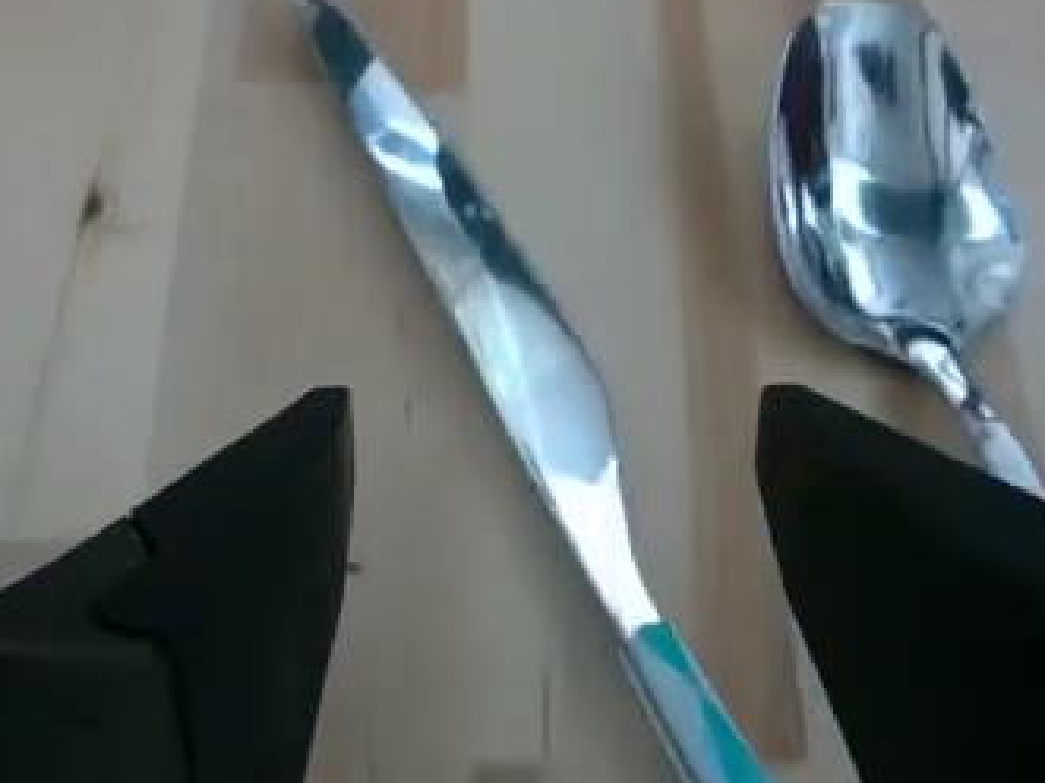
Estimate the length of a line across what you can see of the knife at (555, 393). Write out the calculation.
Real size ~ 1.5 cm
Edge pixels: (502, 420), (595, 373)
Size in the image = sqrt((595 - 502)**2 + (420 - 373)**2) = 104 px
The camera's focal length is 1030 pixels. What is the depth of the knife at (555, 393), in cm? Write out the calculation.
Distance from the camera = focal length * real size / size in the image = 1030 * 1.5 / 104 = 14.9 cm
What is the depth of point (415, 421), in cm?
14.4
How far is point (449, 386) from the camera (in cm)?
14.6
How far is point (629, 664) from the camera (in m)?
0.131
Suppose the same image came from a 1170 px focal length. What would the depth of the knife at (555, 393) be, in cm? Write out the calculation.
Distance from the camera = focal length * real size / size in the image = 1170 * 1.5 / 104 = 16.9 cm
